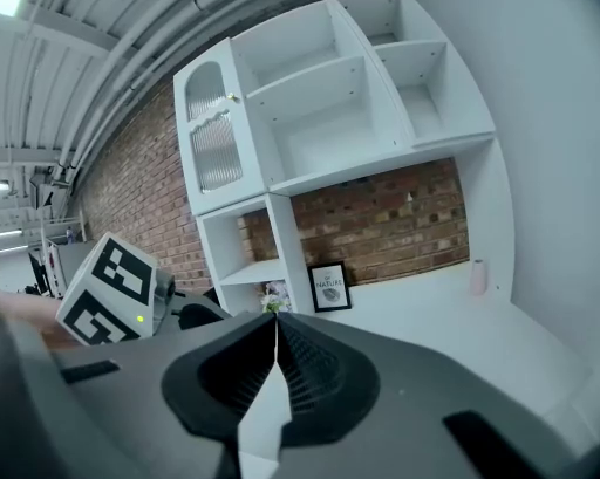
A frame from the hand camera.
Between pixel column 293, row 80 and pixel column 277, row 324, the one that lies farther from the camera is pixel column 293, row 80.
Between pixel column 421, row 111 and pixel column 234, row 69, the one that lies farther from the camera is pixel column 421, row 111.
Between pixel column 312, row 113 and pixel column 198, row 96, the one that lies farther from the camera is pixel column 312, row 113.
The range from the camera to pixel column 219, row 207 is 52.9 centimetres.
Pixel column 293, row 80 and pixel column 421, row 111 sit about 51.5 centimetres from each other.
Pixel column 219, row 207 and pixel column 277, row 324 sit about 51.4 centimetres from each other.
A string stretched from pixel column 312, row 113 to pixel column 234, row 69 would measure 34.1 centimetres.
